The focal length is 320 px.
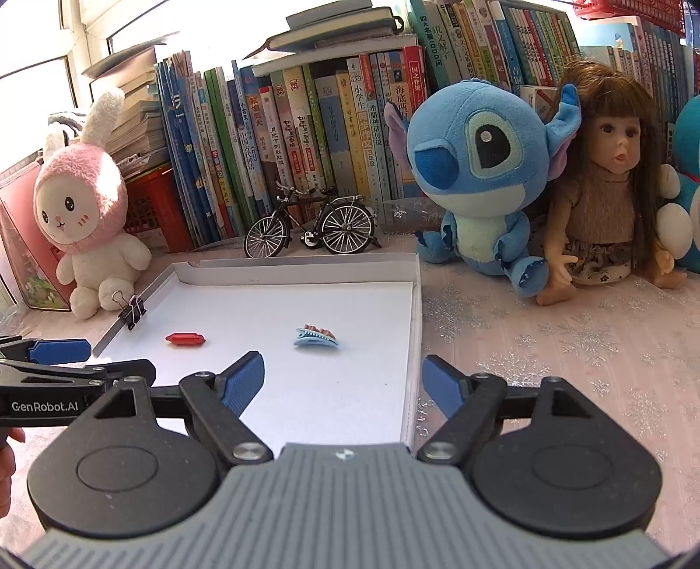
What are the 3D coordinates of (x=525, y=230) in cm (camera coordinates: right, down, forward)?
(16.3, -4.4, 26.3)

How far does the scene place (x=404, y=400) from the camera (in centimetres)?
21.1

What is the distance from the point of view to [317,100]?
1.246 feet

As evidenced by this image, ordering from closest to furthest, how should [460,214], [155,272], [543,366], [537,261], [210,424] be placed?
[210,424]
[543,366]
[537,261]
[460,214]
[155,272]

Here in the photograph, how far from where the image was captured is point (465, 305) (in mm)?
283

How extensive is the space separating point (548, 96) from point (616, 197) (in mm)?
138

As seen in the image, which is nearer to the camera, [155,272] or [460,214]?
[460,214]

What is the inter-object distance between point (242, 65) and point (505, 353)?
43.3cm

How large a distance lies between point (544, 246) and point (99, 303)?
1.833ft

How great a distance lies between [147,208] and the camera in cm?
43.1

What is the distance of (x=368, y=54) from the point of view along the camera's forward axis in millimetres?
318

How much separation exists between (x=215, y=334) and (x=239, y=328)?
2.6cm

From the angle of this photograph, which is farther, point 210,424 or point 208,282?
point 208,282

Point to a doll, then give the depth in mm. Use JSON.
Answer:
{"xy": [613, 193], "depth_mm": 236}

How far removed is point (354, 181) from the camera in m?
0.439

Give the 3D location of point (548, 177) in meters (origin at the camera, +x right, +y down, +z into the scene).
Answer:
(0.174, -0.087, 0.231)

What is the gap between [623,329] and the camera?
21.2cm

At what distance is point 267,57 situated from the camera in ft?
1.102
